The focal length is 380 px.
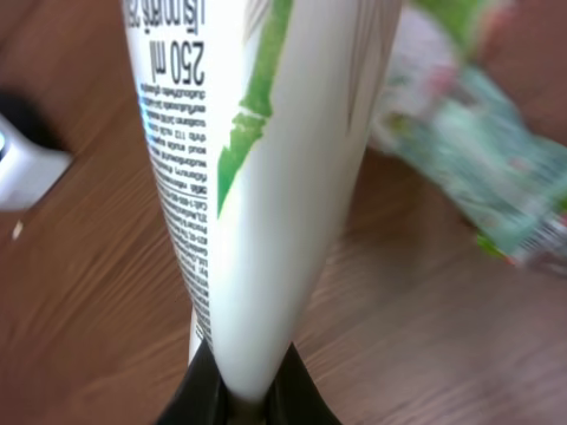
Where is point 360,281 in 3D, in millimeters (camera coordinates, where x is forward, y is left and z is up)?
(340, -66, -60)

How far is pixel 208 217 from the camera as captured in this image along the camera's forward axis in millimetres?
60

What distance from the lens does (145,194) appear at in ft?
1.256

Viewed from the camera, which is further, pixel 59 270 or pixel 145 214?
pixel 59 270

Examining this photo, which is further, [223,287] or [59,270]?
[59,270]

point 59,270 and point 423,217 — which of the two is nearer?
point 423,217

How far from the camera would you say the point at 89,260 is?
416 millimetres

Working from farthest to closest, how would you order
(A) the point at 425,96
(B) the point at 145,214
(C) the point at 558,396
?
(B) the point at 145,214 → (C) the point at 558,396 → (A) the point at 425,96

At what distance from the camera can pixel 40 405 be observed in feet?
1.553

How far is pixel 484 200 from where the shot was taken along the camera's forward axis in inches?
10.92

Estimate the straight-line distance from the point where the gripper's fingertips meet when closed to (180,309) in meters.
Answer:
0.323

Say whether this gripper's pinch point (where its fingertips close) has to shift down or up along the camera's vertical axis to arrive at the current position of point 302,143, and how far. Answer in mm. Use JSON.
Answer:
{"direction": "up", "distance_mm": 45}

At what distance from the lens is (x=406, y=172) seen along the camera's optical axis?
12.47 inches

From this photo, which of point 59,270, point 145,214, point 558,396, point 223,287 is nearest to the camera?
point 223,287

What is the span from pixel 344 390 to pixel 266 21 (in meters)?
0.367

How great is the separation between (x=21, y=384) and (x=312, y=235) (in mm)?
589

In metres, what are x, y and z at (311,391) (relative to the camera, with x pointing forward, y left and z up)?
(0.065, -0.005, -0.030)

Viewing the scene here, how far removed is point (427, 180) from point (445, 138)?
4.5 centimetres

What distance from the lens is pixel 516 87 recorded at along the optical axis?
0.290 meters

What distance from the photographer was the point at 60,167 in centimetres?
39.0

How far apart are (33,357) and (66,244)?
171mm

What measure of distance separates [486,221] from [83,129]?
384mm

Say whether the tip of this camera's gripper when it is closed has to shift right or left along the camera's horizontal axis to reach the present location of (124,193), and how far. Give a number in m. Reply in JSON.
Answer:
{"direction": "left", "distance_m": 0.158}

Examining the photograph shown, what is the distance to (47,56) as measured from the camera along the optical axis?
1.273 feet

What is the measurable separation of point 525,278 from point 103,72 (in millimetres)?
419

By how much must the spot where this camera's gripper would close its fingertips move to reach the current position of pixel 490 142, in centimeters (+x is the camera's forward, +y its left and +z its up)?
(17.6, -14.8, 8.2)

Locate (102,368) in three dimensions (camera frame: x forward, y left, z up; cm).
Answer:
(43.5, 21.5, -18.6)
